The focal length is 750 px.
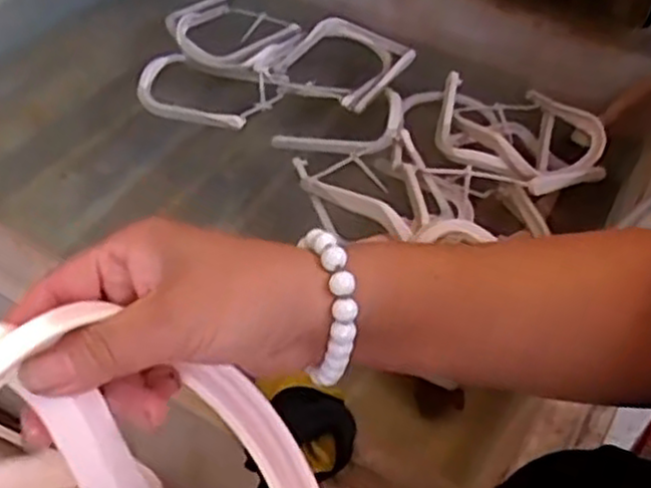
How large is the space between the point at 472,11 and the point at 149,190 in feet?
1.951

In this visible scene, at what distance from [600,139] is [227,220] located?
0.558 metres

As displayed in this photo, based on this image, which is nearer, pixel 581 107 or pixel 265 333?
pixel 265 333

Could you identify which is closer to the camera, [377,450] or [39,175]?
[377,450]

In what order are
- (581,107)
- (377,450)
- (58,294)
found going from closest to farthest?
(58,294)
(377,450)
(581,107)

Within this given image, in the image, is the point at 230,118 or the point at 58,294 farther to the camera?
the point at 230,118

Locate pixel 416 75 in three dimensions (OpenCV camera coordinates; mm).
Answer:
(156, -287, 1279)

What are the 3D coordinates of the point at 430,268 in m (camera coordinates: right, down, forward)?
(0.047, 0.011, 0.336)

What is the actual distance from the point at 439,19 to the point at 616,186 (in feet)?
1.329

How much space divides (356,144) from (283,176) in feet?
0.407

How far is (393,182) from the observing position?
1.025 metres

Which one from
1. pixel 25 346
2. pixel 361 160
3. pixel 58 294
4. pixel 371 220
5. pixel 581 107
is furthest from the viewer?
pixel 581 107

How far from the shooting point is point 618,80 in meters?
1.173

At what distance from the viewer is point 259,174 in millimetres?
1108

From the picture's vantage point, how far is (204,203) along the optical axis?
1.142 metres

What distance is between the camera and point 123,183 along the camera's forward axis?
3.655 ft

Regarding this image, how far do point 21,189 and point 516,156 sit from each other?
27.95 inches

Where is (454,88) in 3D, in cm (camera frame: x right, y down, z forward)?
(19.9, -23.8, 115.2)

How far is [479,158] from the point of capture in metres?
1.024

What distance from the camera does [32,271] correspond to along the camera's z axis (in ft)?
2.347

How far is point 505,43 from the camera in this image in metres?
1.212

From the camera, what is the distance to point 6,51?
49.05 inches

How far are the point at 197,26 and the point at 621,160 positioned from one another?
70.6 centimetres
